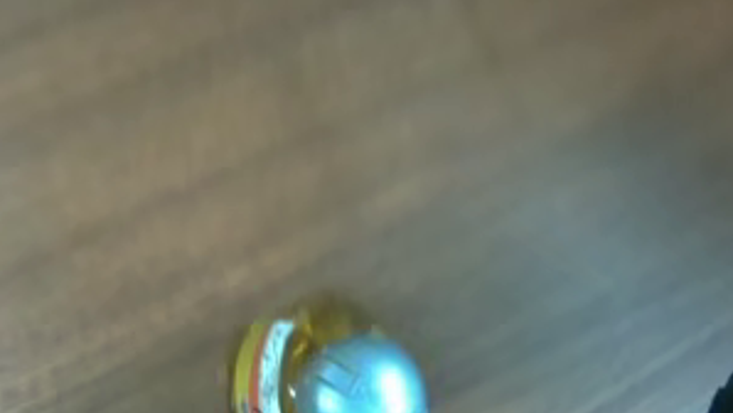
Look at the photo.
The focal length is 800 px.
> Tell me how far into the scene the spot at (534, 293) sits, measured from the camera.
0.399 m.
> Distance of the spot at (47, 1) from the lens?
0.375 m.
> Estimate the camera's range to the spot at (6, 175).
0.354 m.
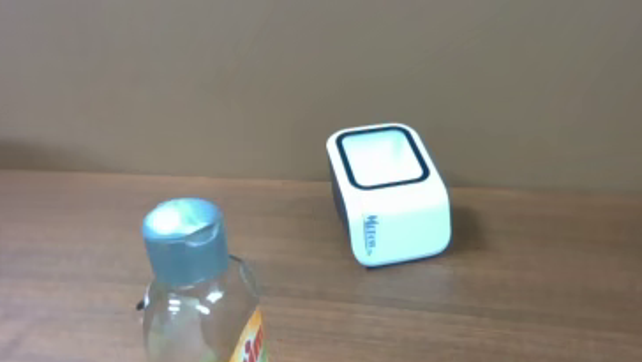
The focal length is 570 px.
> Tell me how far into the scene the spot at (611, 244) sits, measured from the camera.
0.477 m.
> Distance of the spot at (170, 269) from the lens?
0.227 m.
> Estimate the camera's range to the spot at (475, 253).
0.491 m.
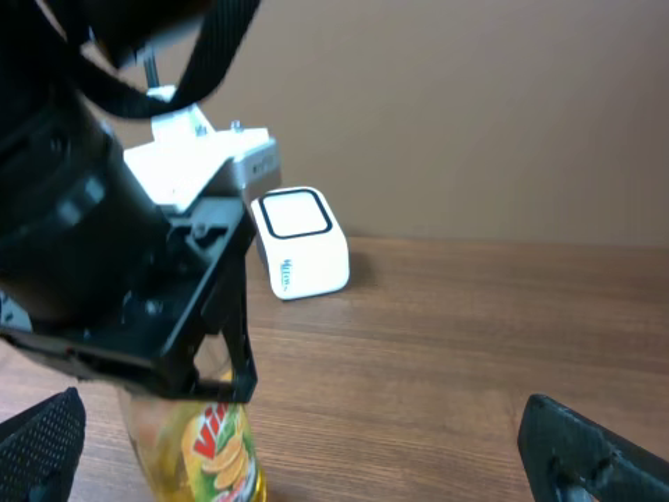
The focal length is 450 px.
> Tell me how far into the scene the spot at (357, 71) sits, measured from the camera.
0.539 m.
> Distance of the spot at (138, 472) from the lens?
0.294 m.
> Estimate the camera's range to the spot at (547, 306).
0.477 m.
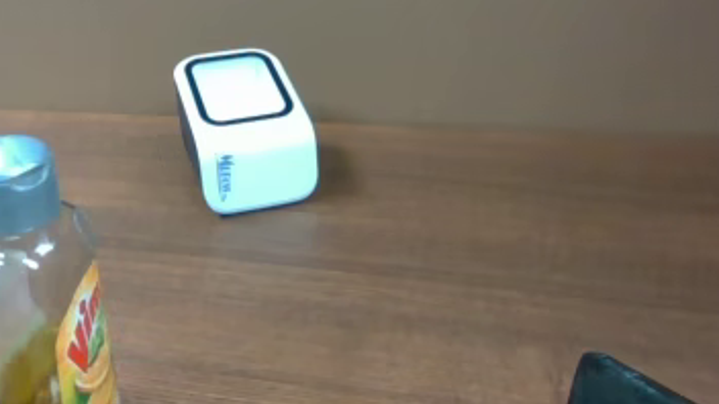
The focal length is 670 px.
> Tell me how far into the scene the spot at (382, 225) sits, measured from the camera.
0.485 m.
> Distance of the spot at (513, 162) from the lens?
0.575 m.
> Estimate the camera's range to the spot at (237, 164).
0.467 m.
